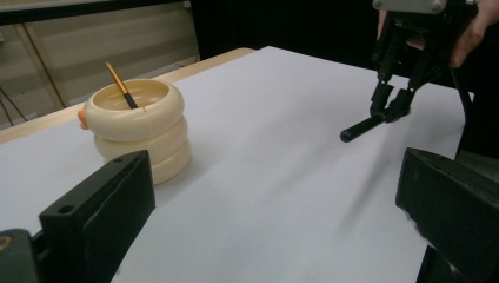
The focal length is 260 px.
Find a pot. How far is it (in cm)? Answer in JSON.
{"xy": [138, 129], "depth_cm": 24.7}
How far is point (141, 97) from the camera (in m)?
0.315
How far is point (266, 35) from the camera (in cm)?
137.0
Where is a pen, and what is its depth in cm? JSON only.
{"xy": [360, 129], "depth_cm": 24.0}
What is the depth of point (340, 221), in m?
0.260
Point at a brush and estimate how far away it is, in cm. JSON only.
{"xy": [120, 85], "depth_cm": 29.2}
